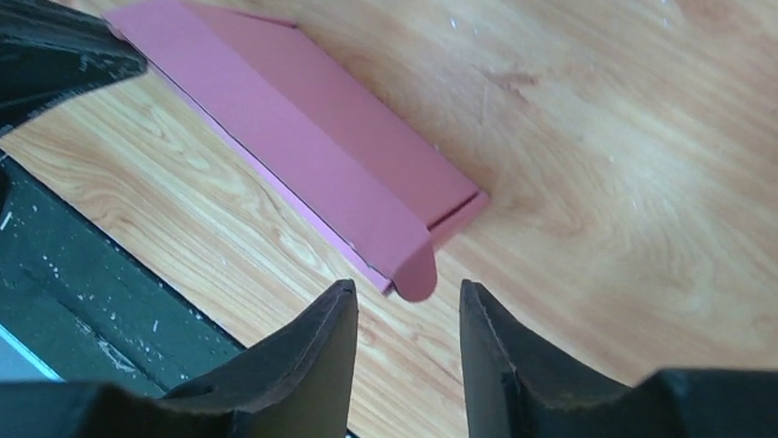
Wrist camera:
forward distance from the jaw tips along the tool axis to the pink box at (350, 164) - 4 centimetres
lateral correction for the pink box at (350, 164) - left
